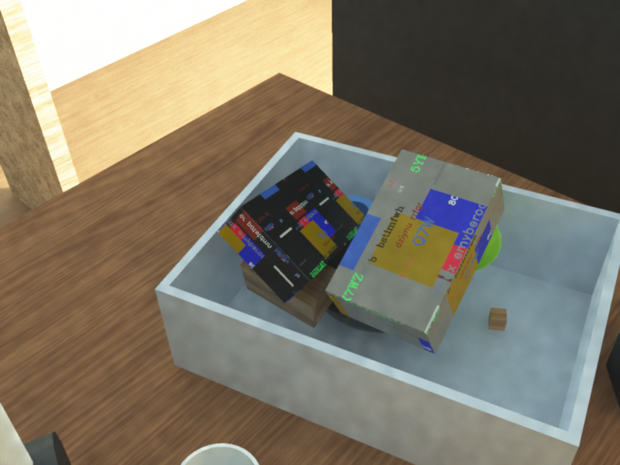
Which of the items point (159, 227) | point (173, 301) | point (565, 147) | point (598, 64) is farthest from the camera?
point (565, 147)

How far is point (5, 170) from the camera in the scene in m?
2.210

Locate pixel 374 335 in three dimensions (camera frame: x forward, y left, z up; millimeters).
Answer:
(766, -72, -115)

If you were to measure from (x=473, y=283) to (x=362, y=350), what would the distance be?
0.560 ft

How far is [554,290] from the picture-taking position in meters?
0.809

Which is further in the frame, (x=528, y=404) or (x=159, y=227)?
(x=159, y=227)

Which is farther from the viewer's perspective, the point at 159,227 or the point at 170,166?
the point at 170,166

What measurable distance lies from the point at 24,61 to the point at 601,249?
144.6 cm

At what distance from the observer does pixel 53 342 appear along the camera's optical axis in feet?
2.543

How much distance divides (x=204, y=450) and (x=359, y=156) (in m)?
0.410

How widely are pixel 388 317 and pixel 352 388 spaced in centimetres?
7.4

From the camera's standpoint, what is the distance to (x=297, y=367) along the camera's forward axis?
639 millimetres

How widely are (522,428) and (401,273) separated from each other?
0.166 meters

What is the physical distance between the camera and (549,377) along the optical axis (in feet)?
2.352

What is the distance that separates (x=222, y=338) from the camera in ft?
2.190

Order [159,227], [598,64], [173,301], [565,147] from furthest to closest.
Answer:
[565,147], [598,64], [159,227], [173,301]

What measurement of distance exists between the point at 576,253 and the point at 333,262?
0.912 ft

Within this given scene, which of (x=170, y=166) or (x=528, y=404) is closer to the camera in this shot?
(x=528, y=404)

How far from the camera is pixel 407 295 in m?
0.613

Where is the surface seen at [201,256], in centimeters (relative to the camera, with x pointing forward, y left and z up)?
(71.4, 11.3, -2.5)

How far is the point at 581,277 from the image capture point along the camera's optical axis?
79.2 cm

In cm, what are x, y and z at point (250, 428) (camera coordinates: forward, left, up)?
(68.5, 5.9, -19.7)

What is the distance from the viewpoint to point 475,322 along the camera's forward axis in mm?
776
